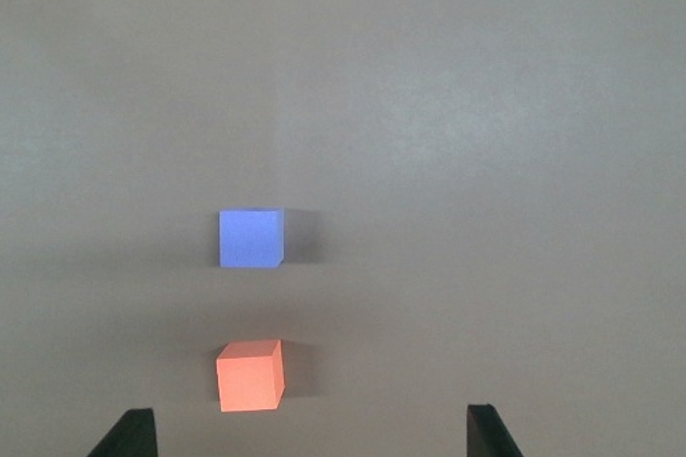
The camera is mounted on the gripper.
1. how should the end effector move to reach the small matte sky-blue cube, relative to itself
Reply in plain English.
8.5 cm to the left, 0.3 cm up and 39.2 cm forward in the gripper frame.
2. Is the orange block rightward of where the gripper currently is?
Nope
3. How far forward along the approach axis does the orange block sit relative to the gripper's fingertips? Tell me briefly.
Estimated 39.5 cm.
